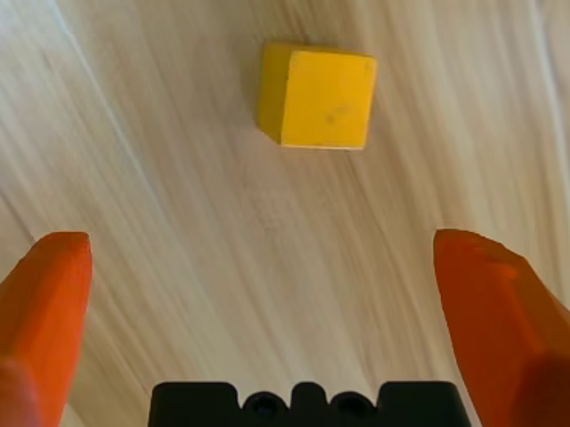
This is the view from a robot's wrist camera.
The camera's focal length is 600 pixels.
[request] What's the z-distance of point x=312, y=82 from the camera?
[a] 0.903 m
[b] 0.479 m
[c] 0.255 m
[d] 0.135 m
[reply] [c]
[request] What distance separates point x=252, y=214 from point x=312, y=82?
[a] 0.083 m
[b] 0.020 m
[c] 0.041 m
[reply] [a]
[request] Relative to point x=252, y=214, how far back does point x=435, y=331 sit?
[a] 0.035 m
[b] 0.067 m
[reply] [b]
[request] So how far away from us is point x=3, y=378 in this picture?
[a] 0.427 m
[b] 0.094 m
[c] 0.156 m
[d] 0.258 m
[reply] [b]
